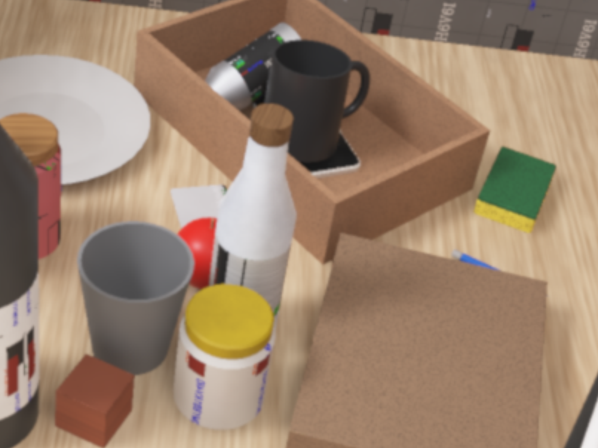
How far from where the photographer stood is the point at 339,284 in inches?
40.90

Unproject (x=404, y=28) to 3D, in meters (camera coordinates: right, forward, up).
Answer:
(0.134, 1.561, 0.248)

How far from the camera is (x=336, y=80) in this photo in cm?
114.3

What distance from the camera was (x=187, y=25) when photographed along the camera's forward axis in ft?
4.097

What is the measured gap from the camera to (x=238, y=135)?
1.144m

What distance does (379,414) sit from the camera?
94.0cm

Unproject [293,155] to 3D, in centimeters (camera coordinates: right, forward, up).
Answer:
(-0.6, 118.2, 6.6)

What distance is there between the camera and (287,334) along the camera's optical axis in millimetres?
1046

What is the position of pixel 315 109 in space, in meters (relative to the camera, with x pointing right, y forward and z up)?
(0.015, 1.153, 0.108)

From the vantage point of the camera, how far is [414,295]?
1041mm

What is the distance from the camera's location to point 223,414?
0.943 m

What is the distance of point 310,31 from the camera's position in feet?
4.325
